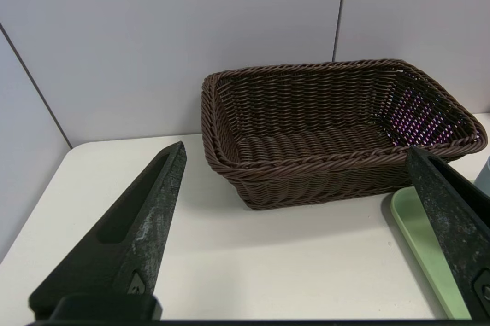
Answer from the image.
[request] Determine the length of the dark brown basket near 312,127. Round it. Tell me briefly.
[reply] Roughly 12 in.
